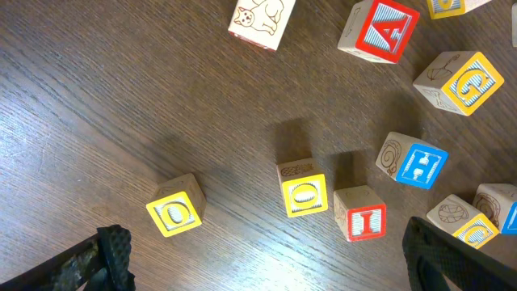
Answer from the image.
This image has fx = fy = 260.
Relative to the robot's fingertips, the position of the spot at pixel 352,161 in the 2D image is higher.
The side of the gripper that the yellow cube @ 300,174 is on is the right.
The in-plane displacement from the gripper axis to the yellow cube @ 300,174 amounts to 0.031 m right and 0.028 m down.
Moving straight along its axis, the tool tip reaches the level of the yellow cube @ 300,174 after 0.089 m.
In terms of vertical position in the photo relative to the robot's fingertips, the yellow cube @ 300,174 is further up.
